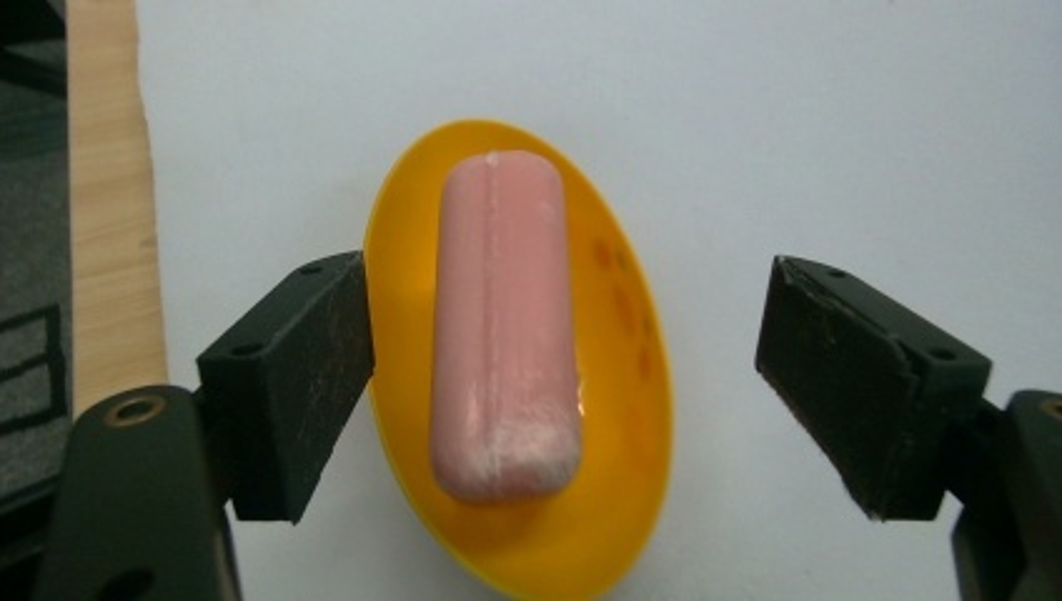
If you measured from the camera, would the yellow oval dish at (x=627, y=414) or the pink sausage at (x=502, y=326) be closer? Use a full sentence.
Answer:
Of the yellow oval dish at (x=627, y=414) and the pink sausage at (x=502, y=326), the shallower in depth is the pink sausage.
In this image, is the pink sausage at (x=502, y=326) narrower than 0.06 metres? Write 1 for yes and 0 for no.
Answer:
1
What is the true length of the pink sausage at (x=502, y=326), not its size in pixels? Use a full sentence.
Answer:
Based on the photo, the length of the pink sausage at (x=502, y=326) is estimated at 3.1 inches.
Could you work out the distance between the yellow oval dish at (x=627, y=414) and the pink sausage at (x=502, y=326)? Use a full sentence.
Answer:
The Euclidean distance from the yellow oval dish at (x=627, y=414) to the pink sausage at (x=502, y=326) measures 1.8 inches.
